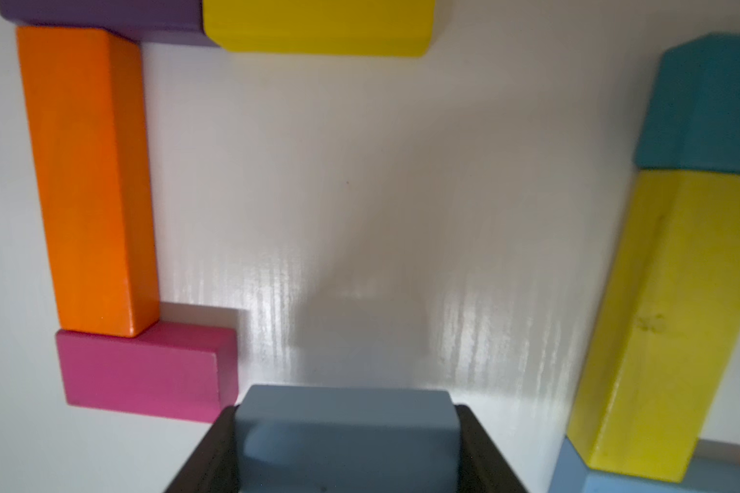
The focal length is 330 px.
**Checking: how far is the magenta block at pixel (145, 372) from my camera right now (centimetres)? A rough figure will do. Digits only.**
12

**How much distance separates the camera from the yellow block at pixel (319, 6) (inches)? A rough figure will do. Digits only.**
4

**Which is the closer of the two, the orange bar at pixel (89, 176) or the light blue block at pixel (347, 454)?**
light blue block

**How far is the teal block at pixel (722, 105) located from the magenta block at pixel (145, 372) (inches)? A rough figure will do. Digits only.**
7

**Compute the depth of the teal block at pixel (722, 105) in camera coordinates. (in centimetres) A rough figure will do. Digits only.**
8

